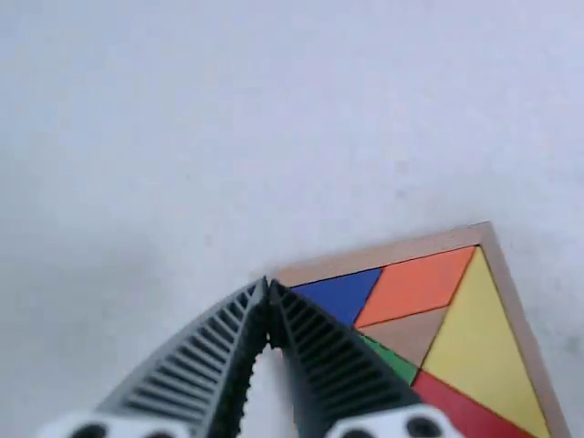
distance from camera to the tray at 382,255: 196 mm
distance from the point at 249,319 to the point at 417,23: 179 mm
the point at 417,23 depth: 212 mm
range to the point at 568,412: 192 mm
